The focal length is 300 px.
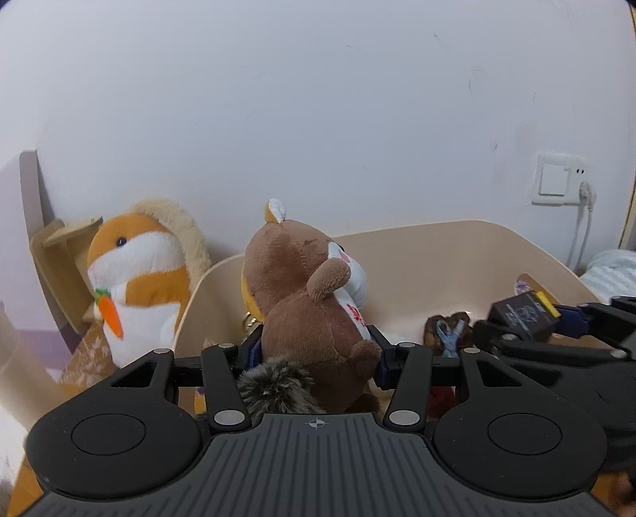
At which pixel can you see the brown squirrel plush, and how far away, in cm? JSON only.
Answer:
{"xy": [305, 302], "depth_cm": 11.8}

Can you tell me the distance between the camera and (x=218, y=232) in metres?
0.394

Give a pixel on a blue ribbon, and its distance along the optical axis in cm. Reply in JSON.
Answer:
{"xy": [450, 343], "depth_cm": 22.1}

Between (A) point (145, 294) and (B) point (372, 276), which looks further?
(B) point (372, 276)

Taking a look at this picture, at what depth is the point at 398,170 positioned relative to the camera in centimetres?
36.1

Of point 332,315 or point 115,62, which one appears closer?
point 332,315

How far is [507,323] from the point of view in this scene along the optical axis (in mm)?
142

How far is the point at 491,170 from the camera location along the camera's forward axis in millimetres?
362

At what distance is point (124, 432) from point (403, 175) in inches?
15.12

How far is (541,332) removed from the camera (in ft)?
0.439

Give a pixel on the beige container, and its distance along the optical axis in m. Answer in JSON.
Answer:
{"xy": [458, 254], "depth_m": 0.287}

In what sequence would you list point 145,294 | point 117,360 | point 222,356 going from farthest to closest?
1. point 117,360
2. point 145,294
3. point 222,356

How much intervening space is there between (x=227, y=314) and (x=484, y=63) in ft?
1.427

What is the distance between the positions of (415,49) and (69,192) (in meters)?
0.534

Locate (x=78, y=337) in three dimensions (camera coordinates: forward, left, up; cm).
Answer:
(36.1, 39.2, -12.6)

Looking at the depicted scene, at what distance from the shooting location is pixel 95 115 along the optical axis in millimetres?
288

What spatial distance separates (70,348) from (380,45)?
2.097 ft

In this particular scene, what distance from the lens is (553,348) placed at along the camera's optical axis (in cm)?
9.4

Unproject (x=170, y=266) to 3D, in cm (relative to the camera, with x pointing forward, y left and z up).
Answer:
(25.1, 13.5, -0.5)

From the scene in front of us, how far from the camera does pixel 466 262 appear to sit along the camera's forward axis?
0.290 meters
